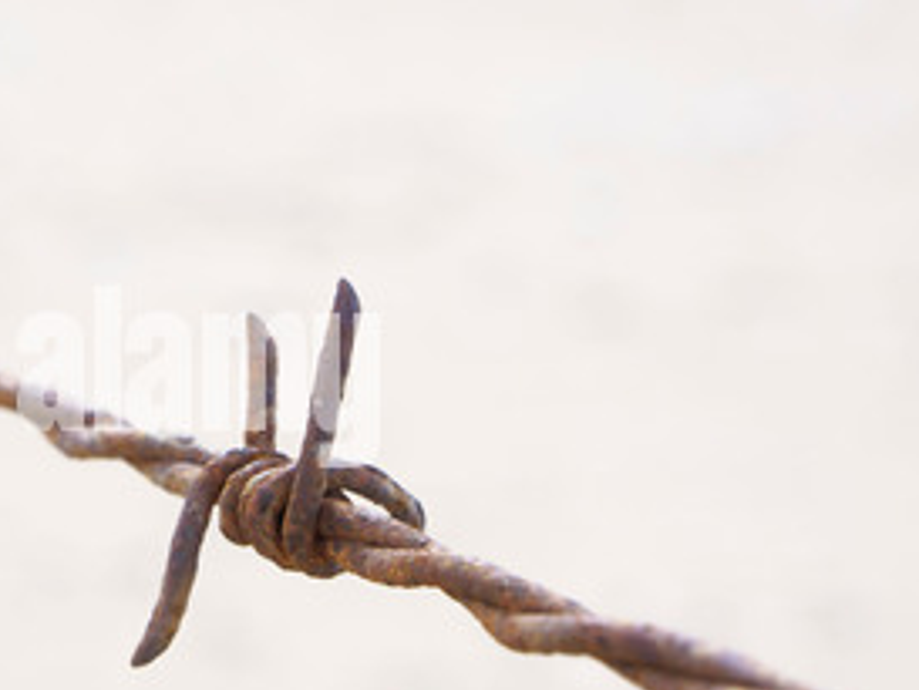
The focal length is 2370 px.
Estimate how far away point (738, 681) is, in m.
0.169
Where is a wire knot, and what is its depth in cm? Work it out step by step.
Position in the image: (274, 479)
Edge pixels: (143, 664), (358, 301)
Apparent size = √((358 − 143)² + (664 − 301)²) = 422 px
Real size ≈ 3.5 cm
Depth = focal length × real size / apparent size = 2370 × 3.5 / 422 = 19.7 cm
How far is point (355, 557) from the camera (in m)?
0.196
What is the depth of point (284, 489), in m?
0.198
